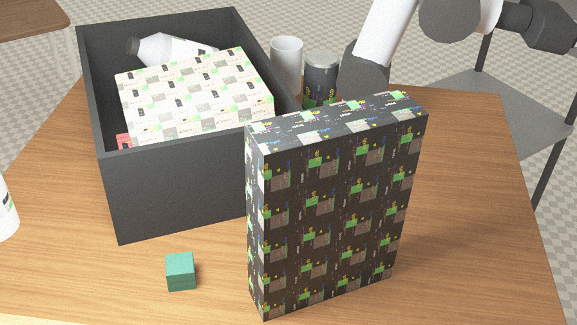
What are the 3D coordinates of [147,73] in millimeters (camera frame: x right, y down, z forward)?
(-224, -141, 891)

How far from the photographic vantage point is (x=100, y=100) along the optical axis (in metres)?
1.116

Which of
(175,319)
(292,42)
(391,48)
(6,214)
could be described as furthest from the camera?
(292,42)

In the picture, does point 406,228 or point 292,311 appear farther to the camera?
point 406,228

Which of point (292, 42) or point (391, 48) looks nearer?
point (391, 48)

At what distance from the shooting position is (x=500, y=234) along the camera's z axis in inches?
34.88

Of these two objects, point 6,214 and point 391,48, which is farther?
point 391,48

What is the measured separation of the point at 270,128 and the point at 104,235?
398 mm

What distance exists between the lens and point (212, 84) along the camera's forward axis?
2.809 feet

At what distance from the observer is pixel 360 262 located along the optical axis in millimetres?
755

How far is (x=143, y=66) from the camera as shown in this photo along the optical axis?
3.618ft

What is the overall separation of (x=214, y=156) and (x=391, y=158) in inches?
10.67

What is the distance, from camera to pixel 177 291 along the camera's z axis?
0.781m

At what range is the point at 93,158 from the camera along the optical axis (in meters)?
0.997

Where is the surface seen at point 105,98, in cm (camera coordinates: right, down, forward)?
(-36.5, -12.7, 111.9)

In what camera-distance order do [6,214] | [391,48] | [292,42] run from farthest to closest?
[292,42]
[391,48]
[6,214]

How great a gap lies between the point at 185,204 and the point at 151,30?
1.313ft

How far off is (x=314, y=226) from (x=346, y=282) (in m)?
0.147

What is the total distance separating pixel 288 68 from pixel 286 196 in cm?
55.3

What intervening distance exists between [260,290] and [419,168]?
42.2 cm

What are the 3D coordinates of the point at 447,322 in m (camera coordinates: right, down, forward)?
(0.215, 0.216, 0.758)

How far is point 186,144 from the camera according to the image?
0.770 metres

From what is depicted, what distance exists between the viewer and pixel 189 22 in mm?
1081
